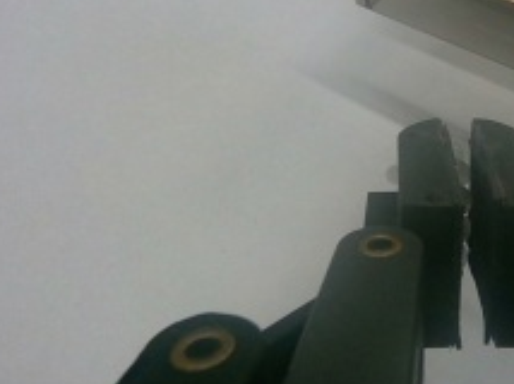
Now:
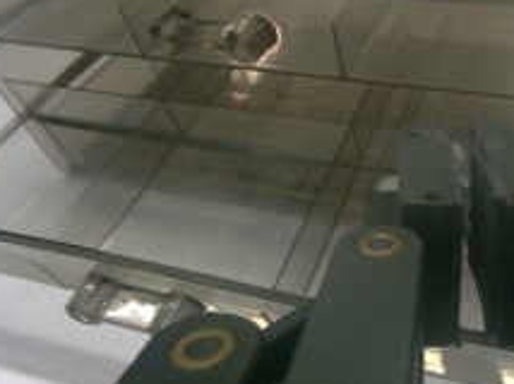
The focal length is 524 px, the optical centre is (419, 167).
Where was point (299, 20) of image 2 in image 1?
out of view
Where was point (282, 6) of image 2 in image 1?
out of view
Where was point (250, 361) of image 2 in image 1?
on the gripper
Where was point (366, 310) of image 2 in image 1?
on the gripper
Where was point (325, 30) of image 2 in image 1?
out of view
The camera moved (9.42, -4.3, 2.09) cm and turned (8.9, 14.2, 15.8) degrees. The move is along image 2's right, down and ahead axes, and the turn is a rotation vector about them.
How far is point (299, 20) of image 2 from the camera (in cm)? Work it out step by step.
In image 1: out of view, so can't triangulate
Depth by eye: about 14.5 cm
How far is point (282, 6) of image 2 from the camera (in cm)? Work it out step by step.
In image 1: out of view, so can't triangulate
Depth by eye: about 14.3 cm
